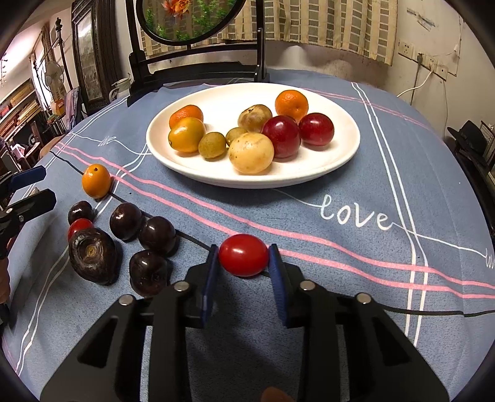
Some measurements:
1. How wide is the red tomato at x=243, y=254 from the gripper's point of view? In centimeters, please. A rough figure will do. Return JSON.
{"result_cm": 3}
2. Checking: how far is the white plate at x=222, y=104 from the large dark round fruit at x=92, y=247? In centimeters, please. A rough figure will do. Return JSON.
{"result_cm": 27}
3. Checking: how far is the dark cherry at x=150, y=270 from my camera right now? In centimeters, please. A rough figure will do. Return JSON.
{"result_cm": 10}
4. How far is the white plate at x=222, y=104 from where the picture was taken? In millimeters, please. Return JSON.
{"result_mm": 277}
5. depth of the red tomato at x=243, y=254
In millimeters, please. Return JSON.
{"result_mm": 107}
